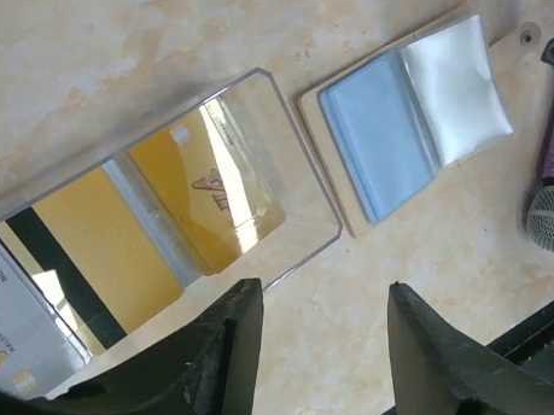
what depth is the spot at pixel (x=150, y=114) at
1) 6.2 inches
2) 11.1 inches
2
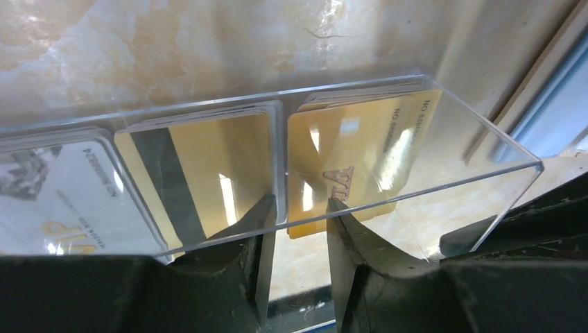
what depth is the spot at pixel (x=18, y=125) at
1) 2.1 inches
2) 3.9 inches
2
